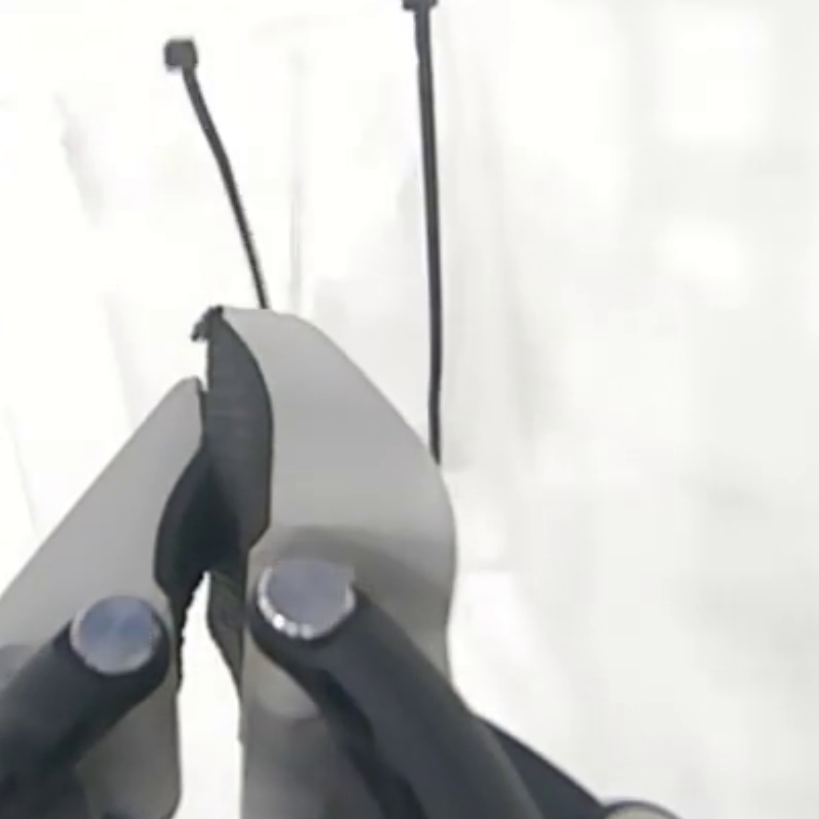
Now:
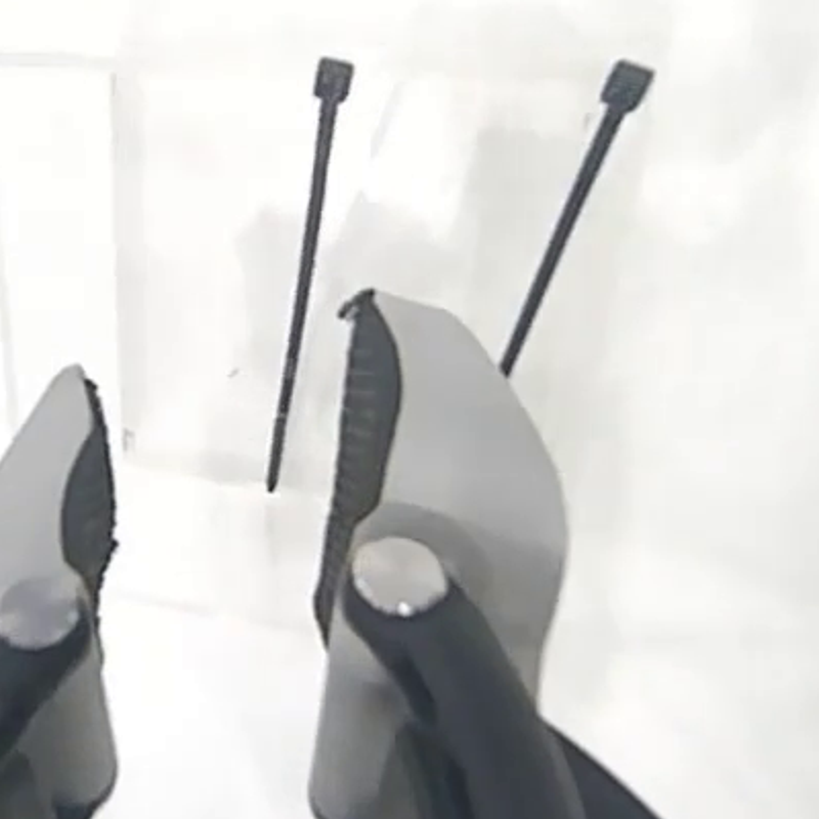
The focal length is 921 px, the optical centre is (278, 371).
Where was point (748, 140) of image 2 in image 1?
[607, 59]
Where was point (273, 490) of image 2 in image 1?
hidden
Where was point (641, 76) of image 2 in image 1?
out of view
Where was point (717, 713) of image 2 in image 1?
[754, 635]
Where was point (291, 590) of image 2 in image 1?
hidden
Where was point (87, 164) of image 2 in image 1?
[64, 226]
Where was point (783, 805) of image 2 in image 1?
out of view
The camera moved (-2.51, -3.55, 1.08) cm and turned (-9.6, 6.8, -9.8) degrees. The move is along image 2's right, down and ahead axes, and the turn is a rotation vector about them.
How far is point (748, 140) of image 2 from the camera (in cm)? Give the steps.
In image 1: (607, 59)
Lens distortion: small
Without the rotation = (607, 59) rotated by (9.6, -6.8, 9.8) degrees = (569, -53)
Shift in y = -53 - 140 = -193 px
Pixels from centre = -53 - 371 = -424 px
Depth = (focal length · move down - pixels from centre · move ahead) / shift = (921 · (-3.55) - (-424) · 1.08) / (-193) = (-3269.55 - (-457.92)) / (-193) = -2811.63 / (-193) = 14.6 cm
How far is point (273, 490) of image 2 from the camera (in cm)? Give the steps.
In image 1: hidden, so can't triangulate
Depth by eye ≈ 19.6 cm
